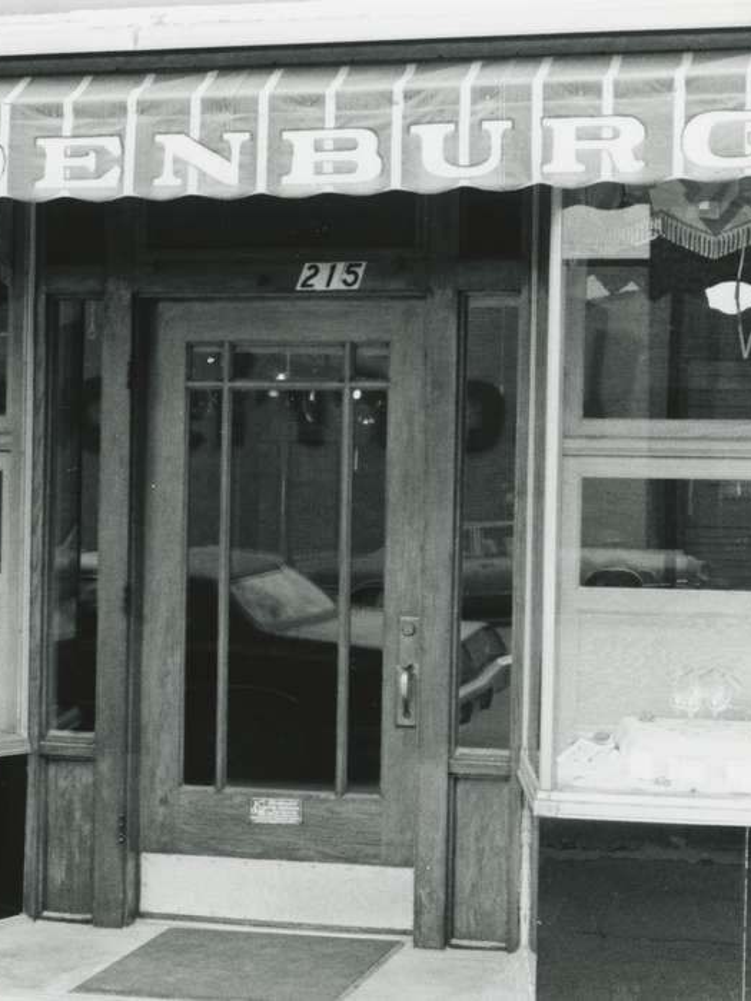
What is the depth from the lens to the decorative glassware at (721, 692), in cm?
644.9
